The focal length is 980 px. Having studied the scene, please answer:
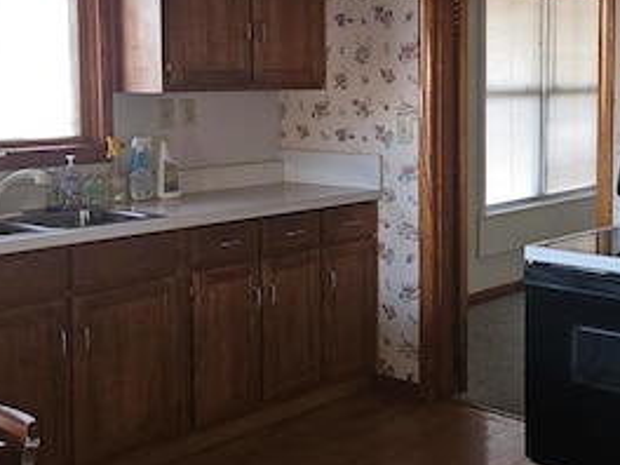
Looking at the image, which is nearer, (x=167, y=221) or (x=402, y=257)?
(x=167, y=221)

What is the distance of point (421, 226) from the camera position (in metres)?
4.06

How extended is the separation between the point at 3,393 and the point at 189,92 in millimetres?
1410

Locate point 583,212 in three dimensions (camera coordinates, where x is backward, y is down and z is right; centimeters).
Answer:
(-646, -13, 183)

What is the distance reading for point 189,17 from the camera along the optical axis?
3.79 meters

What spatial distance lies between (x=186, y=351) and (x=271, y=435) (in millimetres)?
521

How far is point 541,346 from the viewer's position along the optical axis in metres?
2.69

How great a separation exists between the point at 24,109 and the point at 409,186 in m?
1.53

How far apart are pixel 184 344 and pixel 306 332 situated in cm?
60

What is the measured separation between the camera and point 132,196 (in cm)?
391

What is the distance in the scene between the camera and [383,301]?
14.0ft

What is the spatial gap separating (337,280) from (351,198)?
34 centimetres

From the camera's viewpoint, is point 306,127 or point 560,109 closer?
point 306,127

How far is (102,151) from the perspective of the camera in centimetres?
390

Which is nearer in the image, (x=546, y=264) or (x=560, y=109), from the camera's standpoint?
(x=546, y=264)

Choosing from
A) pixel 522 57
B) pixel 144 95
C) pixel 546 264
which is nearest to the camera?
pixel 546 264

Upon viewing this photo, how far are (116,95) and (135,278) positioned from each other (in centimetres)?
89

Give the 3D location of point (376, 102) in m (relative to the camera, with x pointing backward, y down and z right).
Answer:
(-4.17, -0.56, 0.29)

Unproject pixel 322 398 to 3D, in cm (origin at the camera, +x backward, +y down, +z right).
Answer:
(-414, 67, 6)

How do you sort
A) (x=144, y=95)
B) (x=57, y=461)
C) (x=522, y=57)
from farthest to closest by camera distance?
(x=522, y=57) > (x=144, y=95) > (x=57, y=461)

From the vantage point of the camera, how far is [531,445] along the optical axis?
9.08ft

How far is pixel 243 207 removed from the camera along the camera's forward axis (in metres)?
3.71

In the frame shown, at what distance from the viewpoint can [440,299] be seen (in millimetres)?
4118
